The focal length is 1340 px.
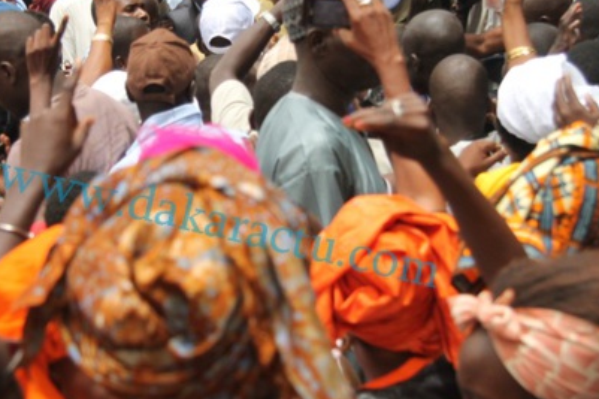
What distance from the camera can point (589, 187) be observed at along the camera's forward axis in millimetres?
3152

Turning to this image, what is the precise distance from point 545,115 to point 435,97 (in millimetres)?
1327

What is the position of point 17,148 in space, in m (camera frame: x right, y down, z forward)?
(-0.93, -0.17, 4.38)

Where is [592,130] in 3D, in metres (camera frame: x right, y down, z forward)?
(0.71, -0.17, 3.32)

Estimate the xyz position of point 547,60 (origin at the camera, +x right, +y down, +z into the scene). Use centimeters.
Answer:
(78, -44, 426)

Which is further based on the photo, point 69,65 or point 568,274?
point 69,65

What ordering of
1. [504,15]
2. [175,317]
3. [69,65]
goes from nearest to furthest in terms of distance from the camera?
[175,317] < [504,15] < [69,65]

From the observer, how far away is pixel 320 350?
6.29 feet

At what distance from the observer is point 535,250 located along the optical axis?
3.15 meters

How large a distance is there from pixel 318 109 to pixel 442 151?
1.15 metres

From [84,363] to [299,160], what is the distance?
188 cm

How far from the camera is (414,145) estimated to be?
279 cm

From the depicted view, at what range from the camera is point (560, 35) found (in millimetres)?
5685

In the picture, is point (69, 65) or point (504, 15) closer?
point (504, 15)

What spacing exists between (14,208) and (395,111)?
2.81 feet

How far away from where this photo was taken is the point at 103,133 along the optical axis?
14.3ft

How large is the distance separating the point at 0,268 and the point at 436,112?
9.58 ft

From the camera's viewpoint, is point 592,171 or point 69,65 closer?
point 592,171

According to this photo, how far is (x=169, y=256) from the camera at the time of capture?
6.07 ft

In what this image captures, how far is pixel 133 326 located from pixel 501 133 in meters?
2.64

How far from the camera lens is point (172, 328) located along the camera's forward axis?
6.03 feet

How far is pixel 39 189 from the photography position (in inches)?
115

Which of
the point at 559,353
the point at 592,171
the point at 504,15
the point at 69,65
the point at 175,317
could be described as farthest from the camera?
the point at 69,65
